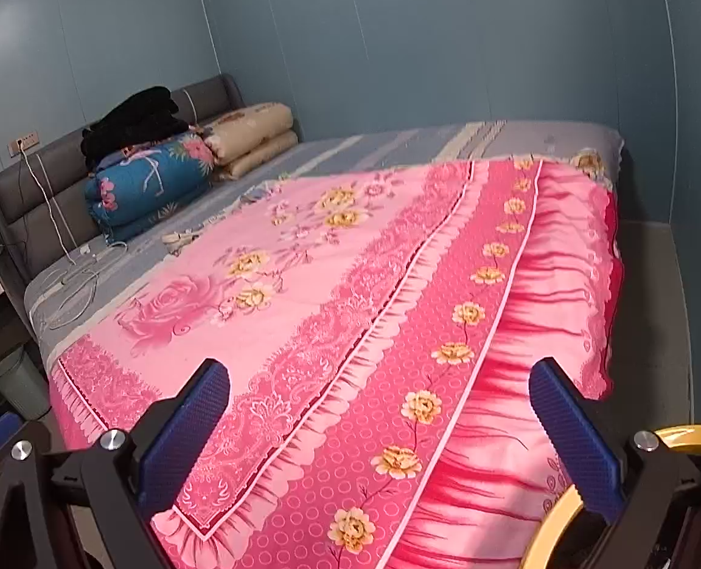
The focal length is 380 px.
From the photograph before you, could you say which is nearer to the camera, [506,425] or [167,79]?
[506,425]

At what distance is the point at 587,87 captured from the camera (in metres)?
1.15

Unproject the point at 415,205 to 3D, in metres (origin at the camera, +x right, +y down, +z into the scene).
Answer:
(0.158, -0.191, 0.887)

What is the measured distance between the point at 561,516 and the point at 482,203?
0.70 meters

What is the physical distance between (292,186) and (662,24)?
5.292 ft

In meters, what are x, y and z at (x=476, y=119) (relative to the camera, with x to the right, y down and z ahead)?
(0.583, -0.766, 1.551)

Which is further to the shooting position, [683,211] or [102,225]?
[102,225]

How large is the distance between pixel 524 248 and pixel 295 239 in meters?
0.55

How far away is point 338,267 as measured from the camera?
763 millimetres

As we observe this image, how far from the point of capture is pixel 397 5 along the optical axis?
4.605 feet

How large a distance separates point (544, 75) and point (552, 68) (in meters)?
0.05

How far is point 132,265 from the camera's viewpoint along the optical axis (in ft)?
3.93

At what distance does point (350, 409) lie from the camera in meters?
0.46

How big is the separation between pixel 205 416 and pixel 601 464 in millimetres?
110

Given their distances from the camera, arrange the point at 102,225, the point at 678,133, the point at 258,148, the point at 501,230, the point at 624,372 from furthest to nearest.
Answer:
the point at 258,148, the point at 102,225, the point at 678,133, the point at 624,372, the point at 501,230

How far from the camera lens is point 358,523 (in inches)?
12.67

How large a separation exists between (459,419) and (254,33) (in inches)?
97.14

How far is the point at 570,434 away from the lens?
86 millimetres

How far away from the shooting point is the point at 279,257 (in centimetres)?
87.5

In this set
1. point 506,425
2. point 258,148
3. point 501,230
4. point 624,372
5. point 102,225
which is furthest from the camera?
point 258,148

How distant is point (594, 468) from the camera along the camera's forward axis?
7.0cm

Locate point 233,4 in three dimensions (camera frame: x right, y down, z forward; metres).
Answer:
(-0.832, -1.837, 1.895)

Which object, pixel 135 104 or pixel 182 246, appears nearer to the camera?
pixel 182 246
